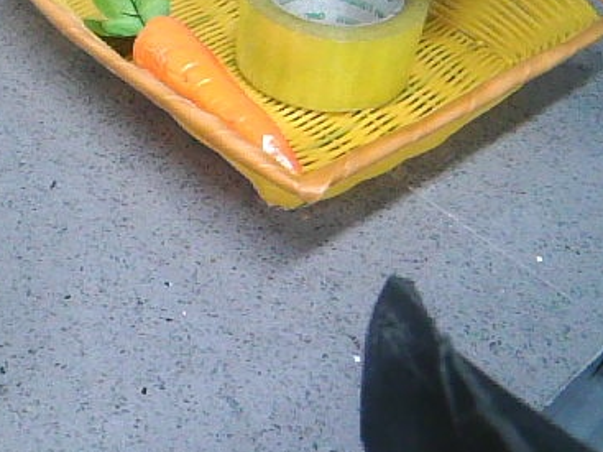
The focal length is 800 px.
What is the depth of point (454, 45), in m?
0.527
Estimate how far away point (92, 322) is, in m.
0.368
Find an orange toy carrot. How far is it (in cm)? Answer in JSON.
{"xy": [166, 50], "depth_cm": 45.7}
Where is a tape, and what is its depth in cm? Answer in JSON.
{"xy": [327, 45], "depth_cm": 44.3}
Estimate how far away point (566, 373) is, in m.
0.357
